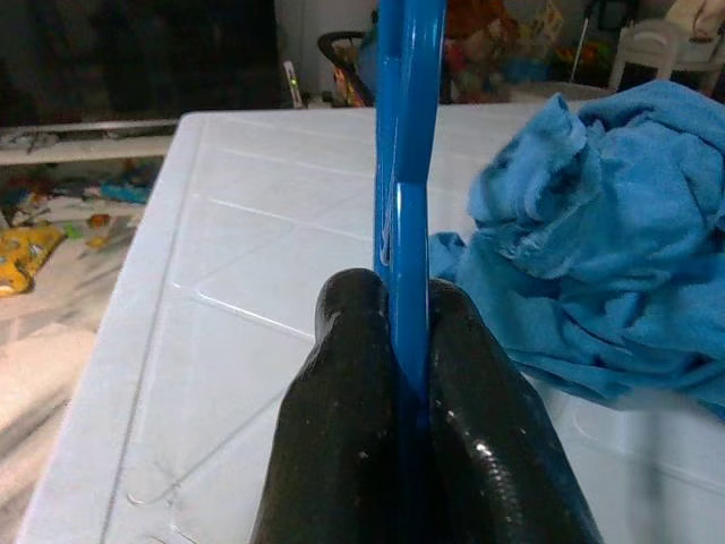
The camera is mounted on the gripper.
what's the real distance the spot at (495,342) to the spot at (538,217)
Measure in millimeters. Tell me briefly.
Just about 178 millimeters.
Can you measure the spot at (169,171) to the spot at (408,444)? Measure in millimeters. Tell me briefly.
About 473 millimeters apart.
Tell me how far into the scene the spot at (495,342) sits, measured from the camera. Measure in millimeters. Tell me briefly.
73 millimeters or so.
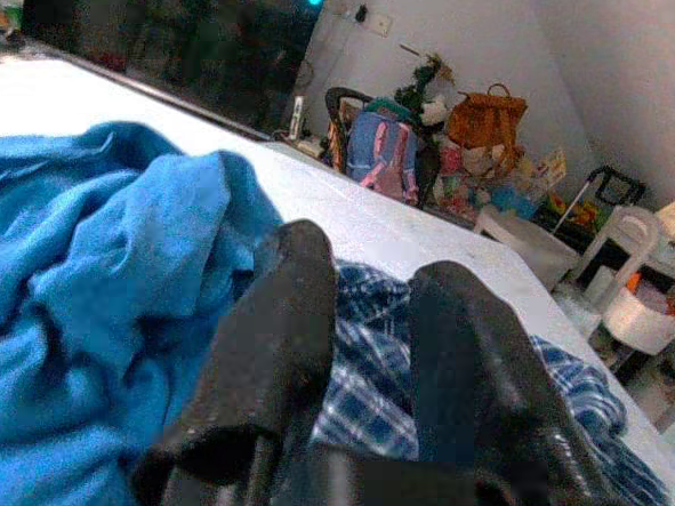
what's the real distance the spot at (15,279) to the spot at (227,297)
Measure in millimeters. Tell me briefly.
Just about 78 millimeters.
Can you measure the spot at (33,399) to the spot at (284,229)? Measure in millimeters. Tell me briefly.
About 111 millimeters apart.
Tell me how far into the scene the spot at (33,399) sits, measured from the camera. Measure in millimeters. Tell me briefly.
145 millimeters or so.
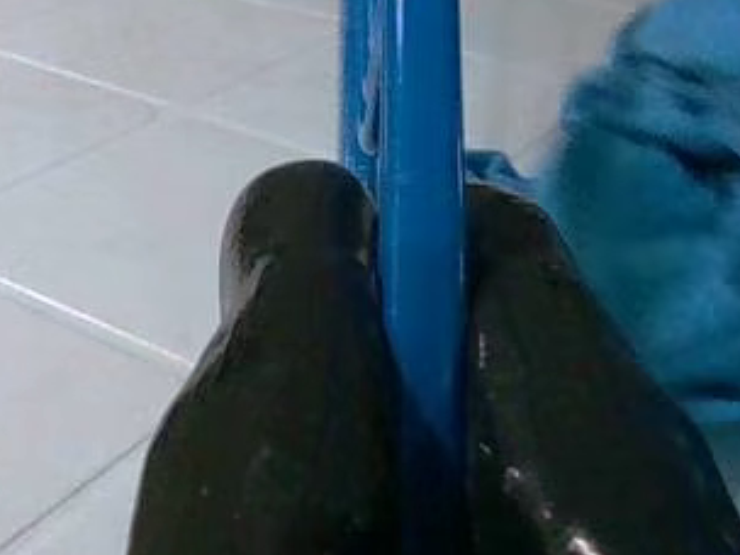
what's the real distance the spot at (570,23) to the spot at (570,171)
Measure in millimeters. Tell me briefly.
Just about 267 millimeters.
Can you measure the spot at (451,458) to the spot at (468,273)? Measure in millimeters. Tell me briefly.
About 14 millimeters apart.
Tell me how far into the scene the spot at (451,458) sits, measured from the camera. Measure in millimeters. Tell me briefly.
71 millimeters or so.
